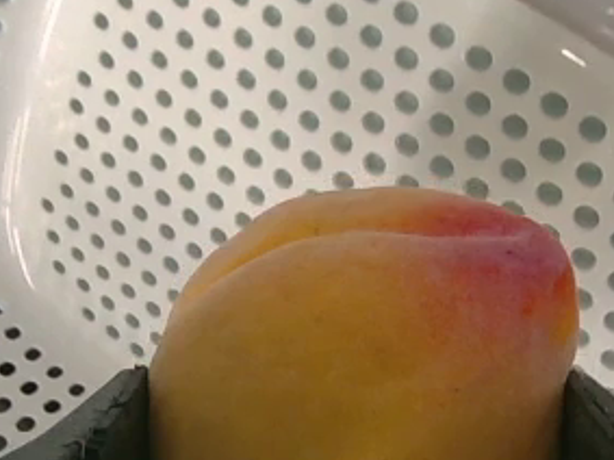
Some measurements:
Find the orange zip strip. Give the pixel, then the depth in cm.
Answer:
I can't answer that: there isn't an orange zip strip in the photo.
